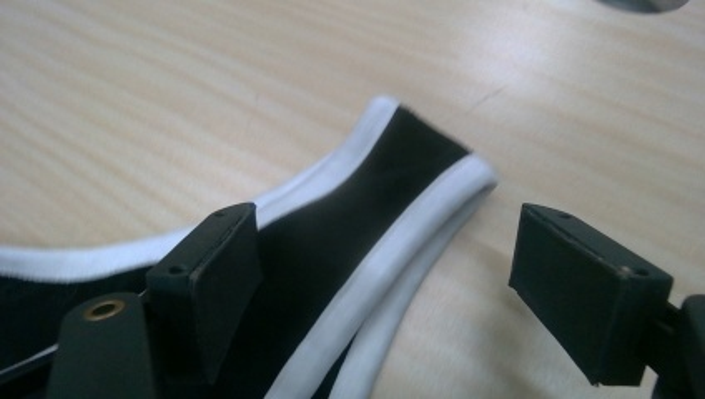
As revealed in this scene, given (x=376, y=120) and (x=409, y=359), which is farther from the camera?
(x=376, y=120)

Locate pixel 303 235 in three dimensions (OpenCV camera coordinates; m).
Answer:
(-0.014, 0.010, 0.104)

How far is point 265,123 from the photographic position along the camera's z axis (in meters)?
0.152

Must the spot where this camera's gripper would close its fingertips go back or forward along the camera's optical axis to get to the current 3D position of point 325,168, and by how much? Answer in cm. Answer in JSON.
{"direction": "forward", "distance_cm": 2.5}

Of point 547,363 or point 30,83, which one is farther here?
point 30,83

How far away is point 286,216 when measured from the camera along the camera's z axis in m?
0.110

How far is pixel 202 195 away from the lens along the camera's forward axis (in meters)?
0.139

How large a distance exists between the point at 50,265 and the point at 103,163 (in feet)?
0.146

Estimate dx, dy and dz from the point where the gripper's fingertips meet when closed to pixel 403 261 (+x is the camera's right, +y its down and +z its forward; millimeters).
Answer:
(7, 13, 1)

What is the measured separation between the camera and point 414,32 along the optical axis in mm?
172

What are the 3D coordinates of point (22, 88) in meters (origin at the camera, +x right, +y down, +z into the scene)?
(-0.157, -0.053, 0.171)

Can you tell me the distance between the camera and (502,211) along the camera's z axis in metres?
0.127

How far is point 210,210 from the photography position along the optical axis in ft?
0.444

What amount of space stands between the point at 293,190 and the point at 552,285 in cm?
8.9

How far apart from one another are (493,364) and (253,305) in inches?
2.81

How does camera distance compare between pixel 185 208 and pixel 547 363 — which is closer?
pixel 547 363

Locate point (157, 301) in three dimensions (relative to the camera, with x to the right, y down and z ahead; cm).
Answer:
(-3.3, 1.7, 6.1)

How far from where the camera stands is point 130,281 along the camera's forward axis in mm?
101

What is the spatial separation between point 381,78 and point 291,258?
0.316ft

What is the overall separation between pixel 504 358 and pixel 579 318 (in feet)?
0.142

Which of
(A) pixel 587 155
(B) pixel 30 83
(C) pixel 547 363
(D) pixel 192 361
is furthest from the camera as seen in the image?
(B) pixel 30 83

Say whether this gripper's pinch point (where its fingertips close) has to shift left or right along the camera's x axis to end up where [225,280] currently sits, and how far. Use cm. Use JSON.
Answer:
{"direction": "left", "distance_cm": 3.4}

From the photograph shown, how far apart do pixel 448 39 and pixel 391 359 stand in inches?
5.56

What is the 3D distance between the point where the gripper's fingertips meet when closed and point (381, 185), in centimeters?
1.1

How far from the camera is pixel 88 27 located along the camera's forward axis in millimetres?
189

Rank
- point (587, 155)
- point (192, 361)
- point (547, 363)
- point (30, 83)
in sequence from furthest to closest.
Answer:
point (30, 83)
point (587, 155)
point (547, 363)
point (192, 361)

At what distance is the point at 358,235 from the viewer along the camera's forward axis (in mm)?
102
